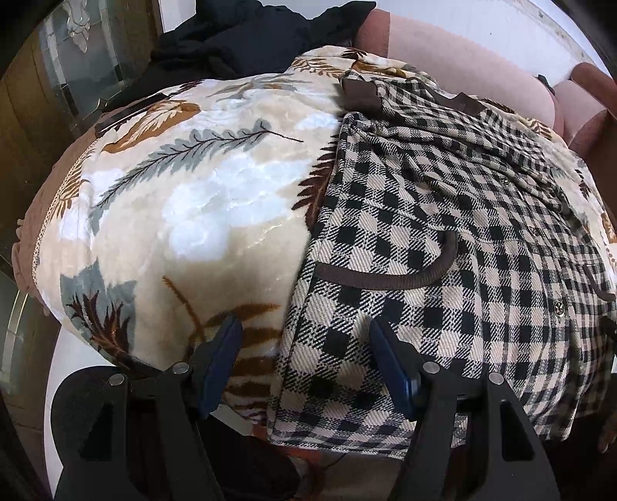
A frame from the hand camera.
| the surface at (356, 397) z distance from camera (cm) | 11.5 |
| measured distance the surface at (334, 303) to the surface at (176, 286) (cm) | 10.0 |
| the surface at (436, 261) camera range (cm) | 14.2 |
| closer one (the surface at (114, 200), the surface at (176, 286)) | surface at (176, 286) |
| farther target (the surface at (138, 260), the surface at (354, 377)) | surface at (138, 260) |
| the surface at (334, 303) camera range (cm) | 12.9 |
